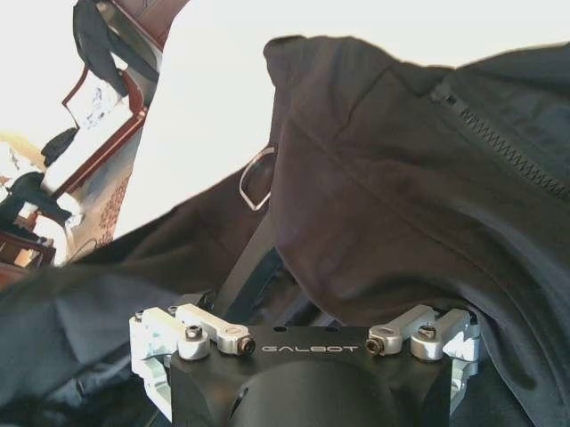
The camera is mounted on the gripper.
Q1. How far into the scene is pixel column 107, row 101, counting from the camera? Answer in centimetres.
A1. 269 centimetres

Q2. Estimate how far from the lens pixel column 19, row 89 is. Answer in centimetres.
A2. 319 centimetres

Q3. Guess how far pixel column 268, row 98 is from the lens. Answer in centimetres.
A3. 42 centimetres

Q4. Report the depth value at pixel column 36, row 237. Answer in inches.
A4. 126 inches

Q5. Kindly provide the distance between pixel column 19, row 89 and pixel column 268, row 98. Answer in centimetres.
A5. 380 centimetres

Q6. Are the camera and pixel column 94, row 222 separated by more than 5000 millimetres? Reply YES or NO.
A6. NO

